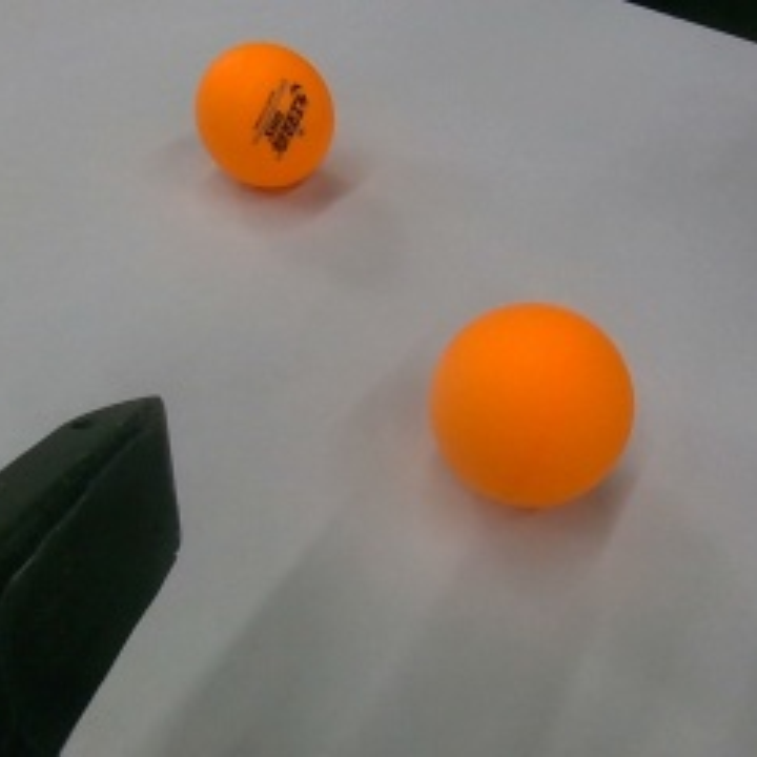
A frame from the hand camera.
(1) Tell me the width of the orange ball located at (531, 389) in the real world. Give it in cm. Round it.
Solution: That'd be about 4 centimeters.
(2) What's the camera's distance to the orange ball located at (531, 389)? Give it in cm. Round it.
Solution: Its depth is about 12 centimeters.
